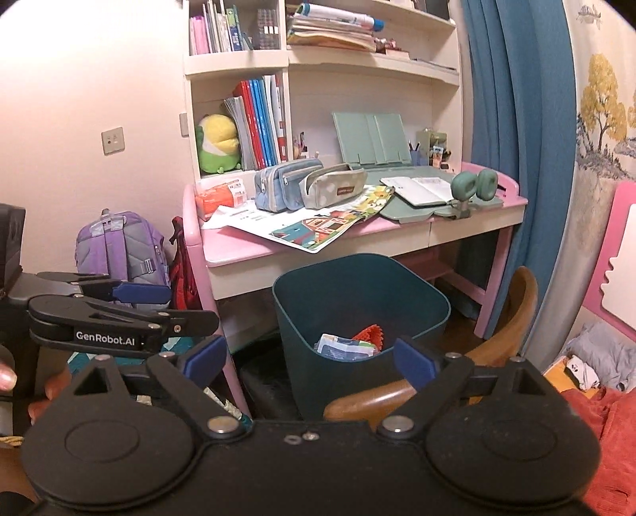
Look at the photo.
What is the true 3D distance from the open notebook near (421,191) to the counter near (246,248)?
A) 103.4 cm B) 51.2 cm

B

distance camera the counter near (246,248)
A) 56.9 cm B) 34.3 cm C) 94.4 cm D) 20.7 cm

A

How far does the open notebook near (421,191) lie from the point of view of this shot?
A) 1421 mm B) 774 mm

B

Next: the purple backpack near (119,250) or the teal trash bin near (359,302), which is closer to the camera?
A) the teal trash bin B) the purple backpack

A

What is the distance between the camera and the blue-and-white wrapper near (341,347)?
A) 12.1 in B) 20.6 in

B

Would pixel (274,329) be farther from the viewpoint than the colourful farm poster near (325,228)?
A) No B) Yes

B

